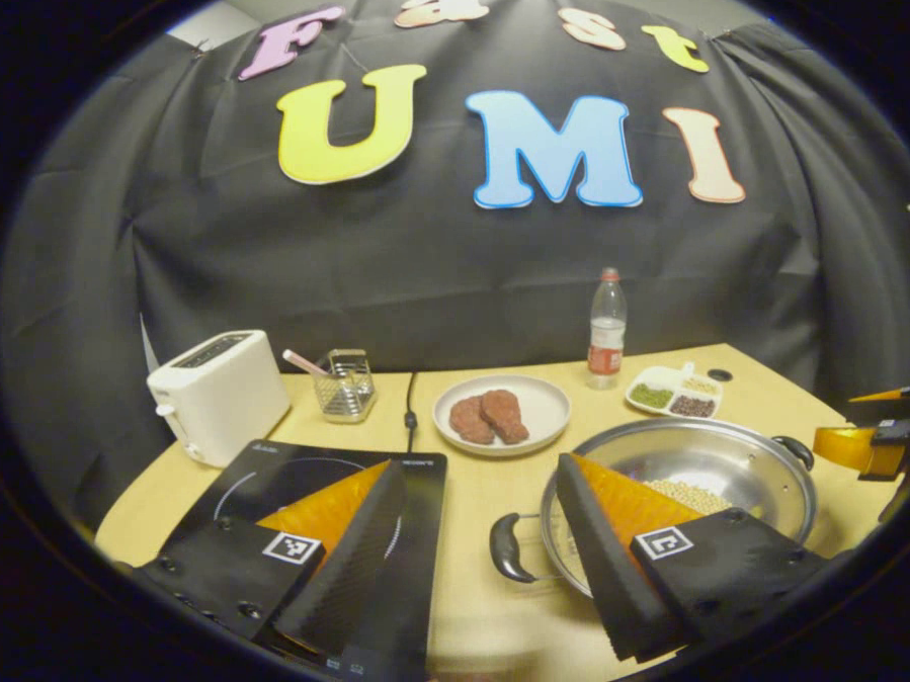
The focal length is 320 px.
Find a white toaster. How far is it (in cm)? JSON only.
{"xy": [218, 390], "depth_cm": 35.0}
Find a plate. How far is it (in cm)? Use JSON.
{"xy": [542, 400], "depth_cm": 52.0}
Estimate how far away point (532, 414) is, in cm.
48.7
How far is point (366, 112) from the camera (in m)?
0.52
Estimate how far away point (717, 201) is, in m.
0.54
